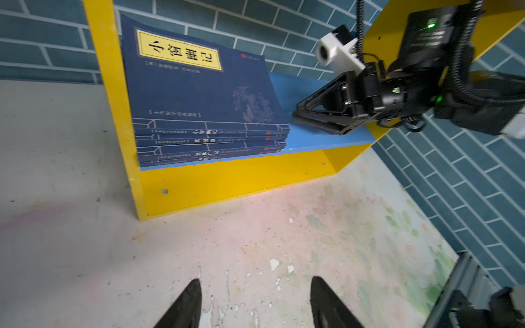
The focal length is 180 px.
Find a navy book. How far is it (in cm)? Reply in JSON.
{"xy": [157, 153], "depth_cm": 18.5}
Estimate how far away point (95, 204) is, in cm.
28.4
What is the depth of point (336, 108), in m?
0.260
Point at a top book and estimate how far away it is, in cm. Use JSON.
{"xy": [199, 85], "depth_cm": 21.8}
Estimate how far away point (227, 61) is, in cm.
25.3
